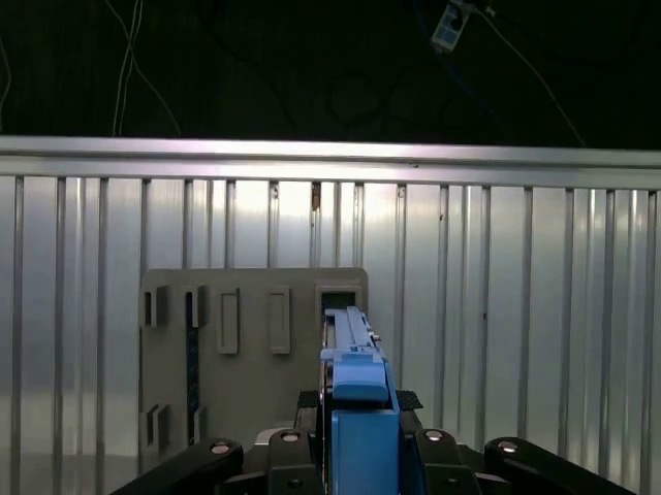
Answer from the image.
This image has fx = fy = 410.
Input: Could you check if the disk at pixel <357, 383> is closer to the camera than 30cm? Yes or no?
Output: Yes.
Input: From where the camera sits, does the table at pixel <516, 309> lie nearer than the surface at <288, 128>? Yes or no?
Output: Yes.
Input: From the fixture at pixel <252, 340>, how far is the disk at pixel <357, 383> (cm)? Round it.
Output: 26cm.
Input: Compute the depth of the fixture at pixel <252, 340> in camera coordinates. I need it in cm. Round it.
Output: 37cm.
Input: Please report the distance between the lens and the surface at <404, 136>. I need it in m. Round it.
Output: 1.22m.
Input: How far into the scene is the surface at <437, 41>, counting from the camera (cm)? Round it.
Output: 122cm.
